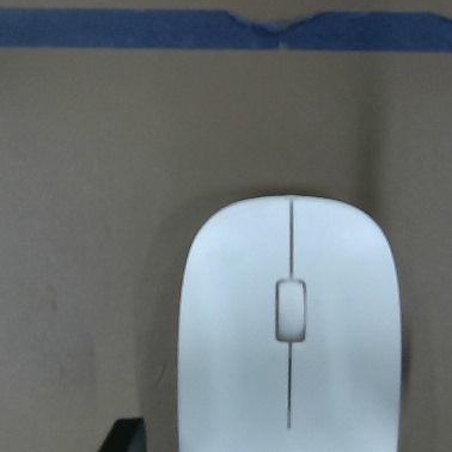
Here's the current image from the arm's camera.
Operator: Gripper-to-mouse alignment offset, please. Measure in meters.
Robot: Left 0.007 metres, then up 0.038 metres.
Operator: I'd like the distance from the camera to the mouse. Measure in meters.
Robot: About 0.139 metres.
